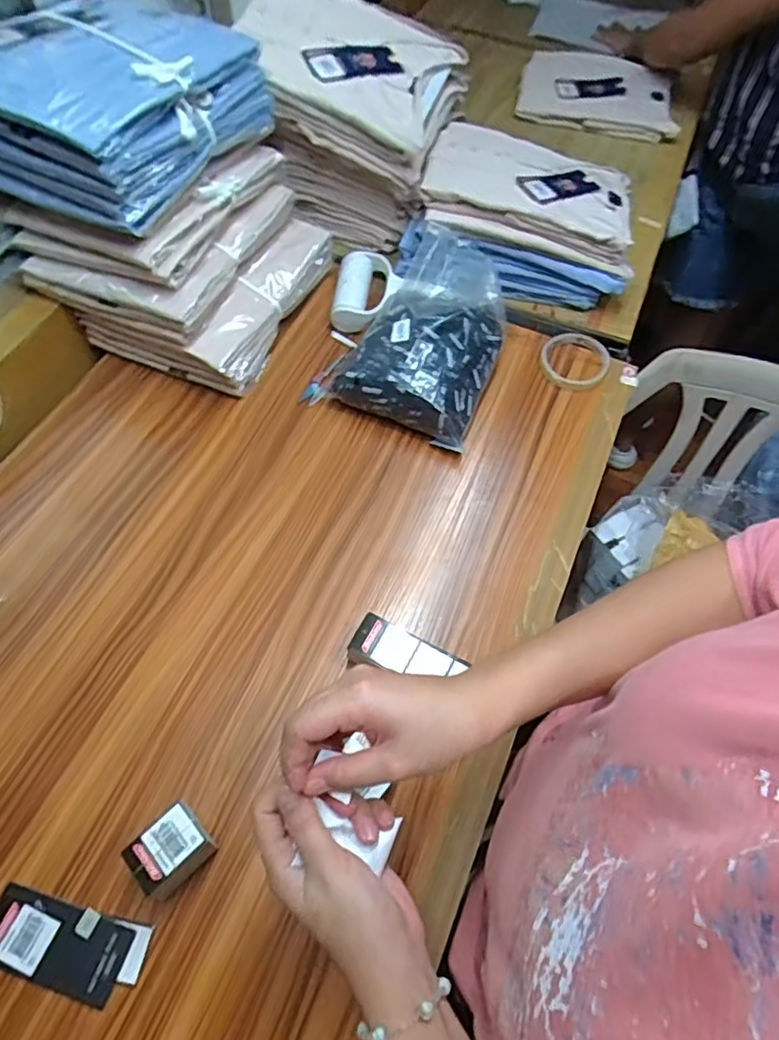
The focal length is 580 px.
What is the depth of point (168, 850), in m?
0.426
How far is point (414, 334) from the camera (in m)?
0.671
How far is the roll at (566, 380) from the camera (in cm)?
73.6
